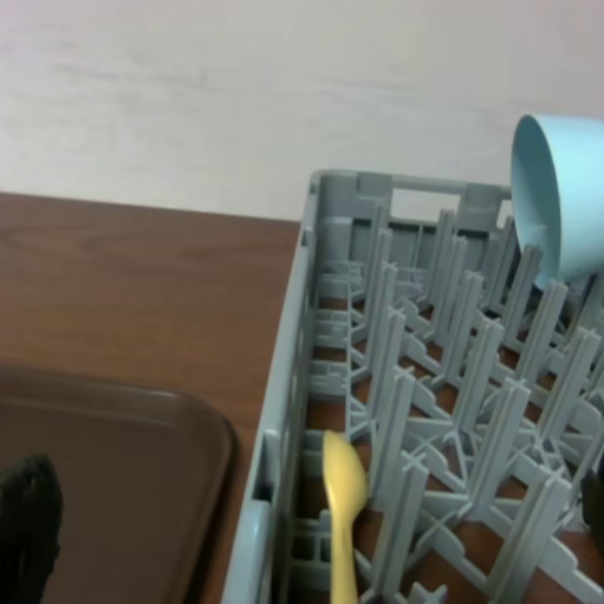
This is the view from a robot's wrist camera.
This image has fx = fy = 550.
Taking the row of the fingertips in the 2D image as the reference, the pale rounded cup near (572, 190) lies above it.
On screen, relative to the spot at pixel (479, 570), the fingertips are higher.
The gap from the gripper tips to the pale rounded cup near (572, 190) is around 28.1 centimeters.
